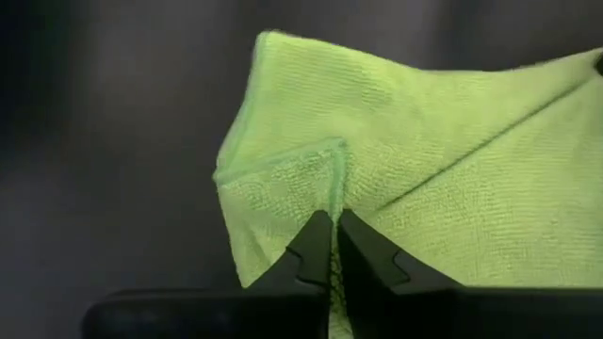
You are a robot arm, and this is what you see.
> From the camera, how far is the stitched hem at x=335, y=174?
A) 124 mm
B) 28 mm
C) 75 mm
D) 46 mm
A) 124 mm
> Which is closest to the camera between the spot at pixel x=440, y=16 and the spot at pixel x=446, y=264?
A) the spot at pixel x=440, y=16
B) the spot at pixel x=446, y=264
B) the spot at pixel x=446, y=264
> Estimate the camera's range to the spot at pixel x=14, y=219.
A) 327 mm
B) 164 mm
B) 164 mm
